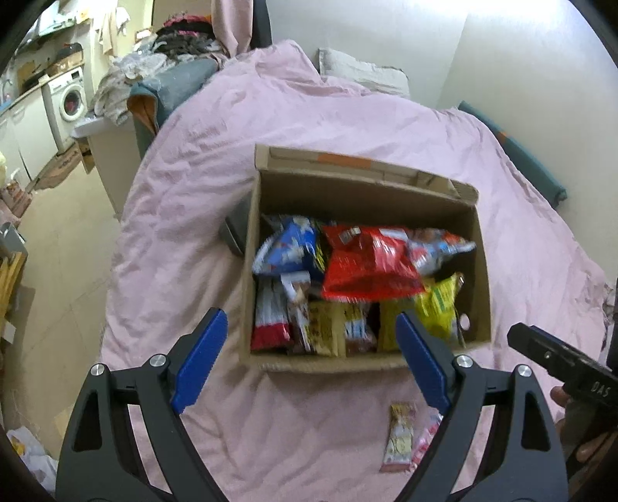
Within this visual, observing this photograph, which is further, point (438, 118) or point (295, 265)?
point (438, 118)

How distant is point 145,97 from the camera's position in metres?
0.274

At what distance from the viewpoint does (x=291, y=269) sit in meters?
0.238

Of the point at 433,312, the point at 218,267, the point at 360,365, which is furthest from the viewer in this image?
the point at 218,267

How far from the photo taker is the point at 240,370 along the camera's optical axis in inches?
9.15

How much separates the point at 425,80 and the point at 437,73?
12.5 cm

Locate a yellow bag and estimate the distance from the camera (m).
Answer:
(440, 305), 0.215 m

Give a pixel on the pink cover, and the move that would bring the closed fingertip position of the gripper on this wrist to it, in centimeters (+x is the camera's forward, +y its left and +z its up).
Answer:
(216, 162), offset (26.7, 17.3, 19.3)

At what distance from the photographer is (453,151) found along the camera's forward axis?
2.419 ft

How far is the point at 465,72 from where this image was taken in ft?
3.462

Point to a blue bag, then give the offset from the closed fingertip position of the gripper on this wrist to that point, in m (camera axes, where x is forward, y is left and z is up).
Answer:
(290, 251), offset (0.104, 0.020, 0.031)

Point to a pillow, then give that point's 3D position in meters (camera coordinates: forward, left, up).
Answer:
(363, 73), at (1.159, -0.327, 1.075)

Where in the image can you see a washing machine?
(72, 102)

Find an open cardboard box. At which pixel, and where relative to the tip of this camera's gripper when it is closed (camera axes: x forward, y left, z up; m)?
(270, 365), offset (0.045, 0.032, -0.060)

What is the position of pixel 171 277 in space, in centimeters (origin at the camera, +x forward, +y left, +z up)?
(28.0, 18.7, -3.9)

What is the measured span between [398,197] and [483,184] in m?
0.631

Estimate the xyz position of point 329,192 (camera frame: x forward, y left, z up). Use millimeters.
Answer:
(258, -21, 61)

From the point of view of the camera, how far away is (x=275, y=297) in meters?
0.251

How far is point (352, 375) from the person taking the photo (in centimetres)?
25.1

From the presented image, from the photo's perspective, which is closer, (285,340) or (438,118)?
(285,340)

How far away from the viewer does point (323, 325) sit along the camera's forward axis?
23.6 centimetres

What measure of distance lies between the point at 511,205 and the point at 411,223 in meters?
0.642
